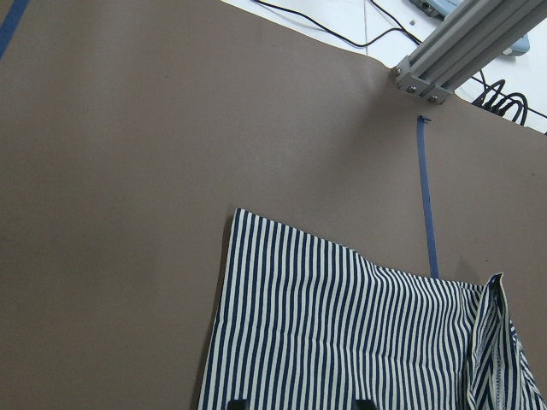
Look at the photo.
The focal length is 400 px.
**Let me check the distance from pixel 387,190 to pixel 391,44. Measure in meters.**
0.391

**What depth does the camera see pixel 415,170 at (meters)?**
0.422

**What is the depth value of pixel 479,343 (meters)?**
0.360

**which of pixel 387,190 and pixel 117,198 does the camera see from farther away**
pixel 387,190

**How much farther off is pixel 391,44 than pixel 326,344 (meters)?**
0.368

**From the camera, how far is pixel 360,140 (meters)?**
0.406

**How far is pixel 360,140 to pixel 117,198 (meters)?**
0.242

